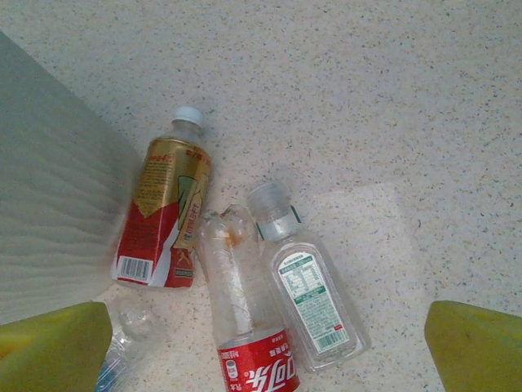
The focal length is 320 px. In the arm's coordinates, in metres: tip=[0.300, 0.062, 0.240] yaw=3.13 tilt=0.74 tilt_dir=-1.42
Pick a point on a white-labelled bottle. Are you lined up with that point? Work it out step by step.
White-labelled bottle: at (321, 318)
Where the gripper would land if lowered vertically: (297, 297)
Gap right in the picture ~ 0.018 m
Gap up in the picture ~ -0.016 m
Picture right, in the arm's axes = (cos(yaw), sin(yaw)) = (cos(3.13), sin(3.13)) = (-1.000, 0.012)
Picture up, in the arm's axes = (-sin(yaw), cos(yaw)) = (-0.012, -1.000)
Move = gap right * picture right + gap up * picture up = 0.018 * (-1.000, 0.012) + (-0.016) * (-0.012, -1.000) = (-0.018, 0.016) m
Target = tip + move = (0.300, 0.062) + (-0.018, 0.016) = (0.282, 0.078) m
Distance to move = sqrt((-0.018)**2 + 0.016**2) = 0.024 m
Lined up (within 0.02 m)? 0.024 >= 0.02, so no
